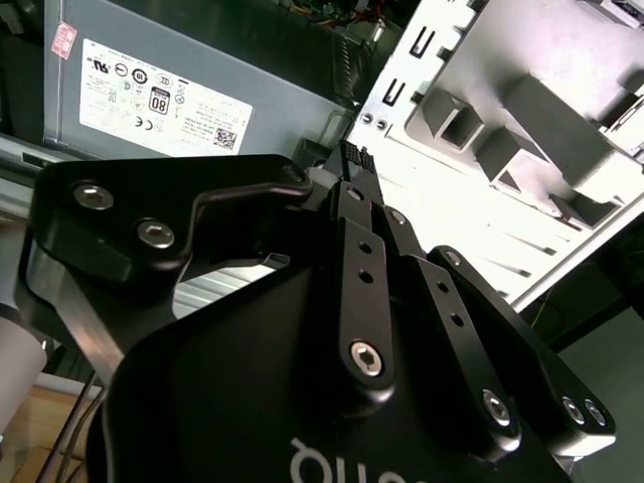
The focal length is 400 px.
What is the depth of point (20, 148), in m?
0.20
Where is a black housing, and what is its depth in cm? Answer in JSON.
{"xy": [302, 423], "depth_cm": 6.3}
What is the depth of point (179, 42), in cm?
17.3
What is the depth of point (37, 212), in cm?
7.2
